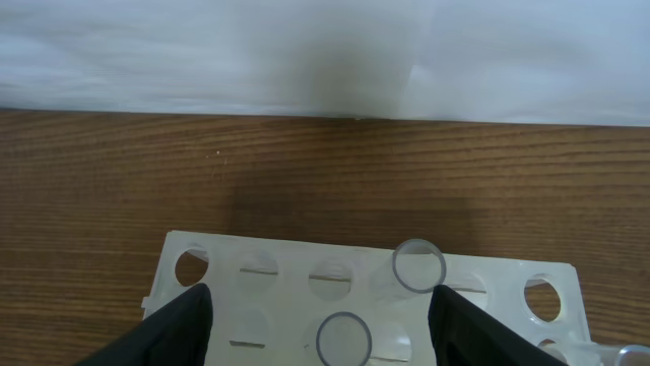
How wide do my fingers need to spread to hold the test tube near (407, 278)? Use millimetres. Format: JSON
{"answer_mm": 20}

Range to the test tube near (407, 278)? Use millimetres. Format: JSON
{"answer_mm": 140}

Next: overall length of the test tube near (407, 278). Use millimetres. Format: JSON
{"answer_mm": 31}

